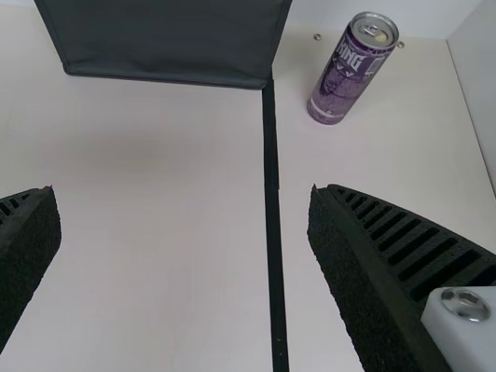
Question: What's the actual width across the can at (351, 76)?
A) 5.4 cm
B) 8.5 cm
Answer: A) 5.4 cm

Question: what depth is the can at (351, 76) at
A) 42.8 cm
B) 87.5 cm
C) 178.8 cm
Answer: A) 42.8 cm

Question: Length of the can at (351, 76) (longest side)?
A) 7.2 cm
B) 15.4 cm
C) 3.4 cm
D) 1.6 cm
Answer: B) 15.4 cm

